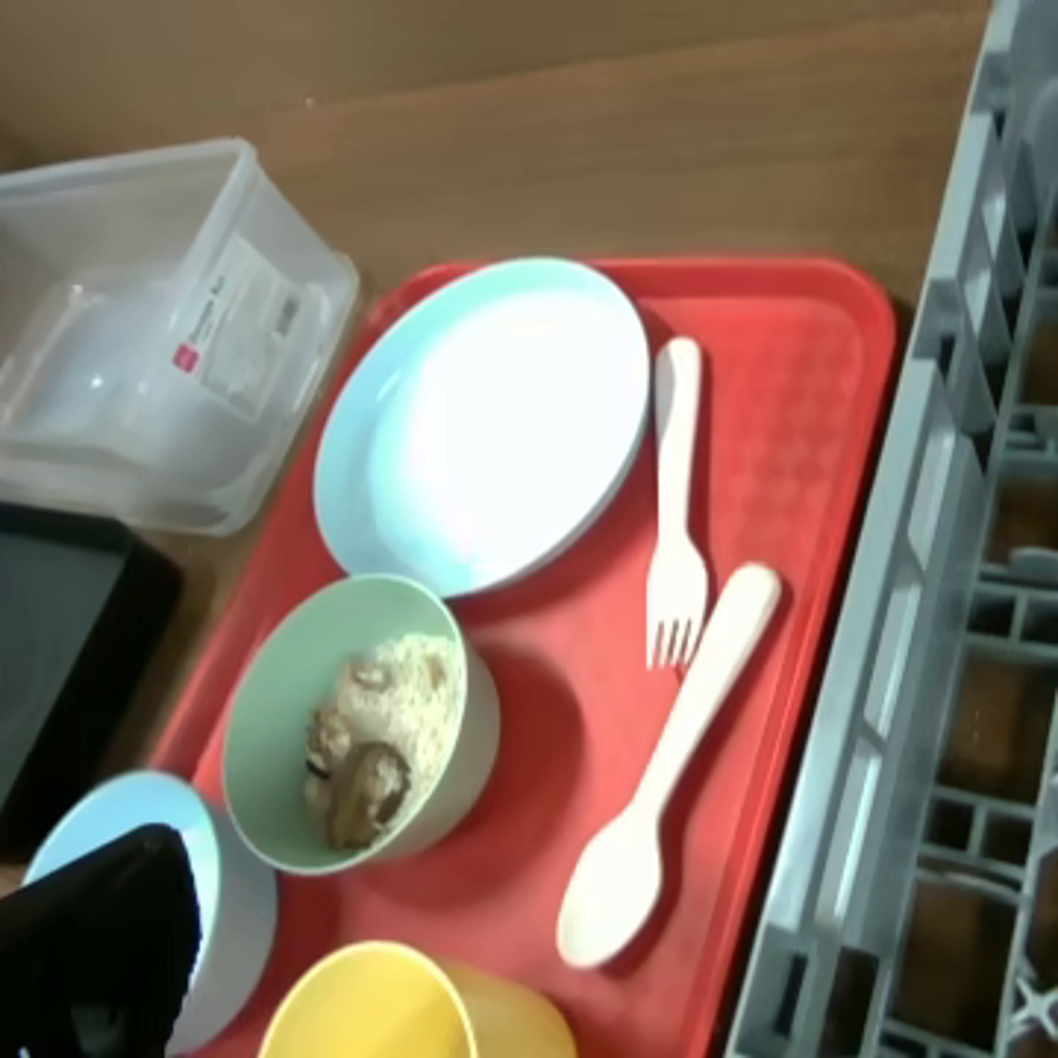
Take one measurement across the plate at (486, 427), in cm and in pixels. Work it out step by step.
Physical span ≈ 18.2 cm
Edge pixels: (346, 570), (621, 295)
Span in pixels = √((621 − 346)² + (570 − 295)²) = 389 px
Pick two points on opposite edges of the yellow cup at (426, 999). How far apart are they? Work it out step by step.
Physical span ≈ 8.6 cm
Edge pixels: (283, 999), (548, 999)
Span in pixels = 548 − 283 = 265 px
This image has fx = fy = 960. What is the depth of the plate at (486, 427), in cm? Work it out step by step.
Distance = focal length × physical span ÷ span in pixels = 960 × 18.2 ÷ 389 = 44.9 cm
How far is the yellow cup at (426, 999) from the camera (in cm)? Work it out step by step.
Distance = focal length × physical span ÷ span in pixels = 960 × 8.6 ÷ 265 = 31.2 cm
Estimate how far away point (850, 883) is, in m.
0.256
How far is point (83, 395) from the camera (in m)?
0.635
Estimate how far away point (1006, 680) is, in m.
0.317
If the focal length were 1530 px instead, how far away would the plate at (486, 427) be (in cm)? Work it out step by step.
Distance = focal length × physical span ÷ span in pixels = 1530 × 18.2 ÷ 389 = 71.6 cm
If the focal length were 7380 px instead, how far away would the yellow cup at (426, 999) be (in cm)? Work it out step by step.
Distance = focal length × physical span ÷ span in pixels = 7380 × 8.6 ÷ 265 = 239.5 cm
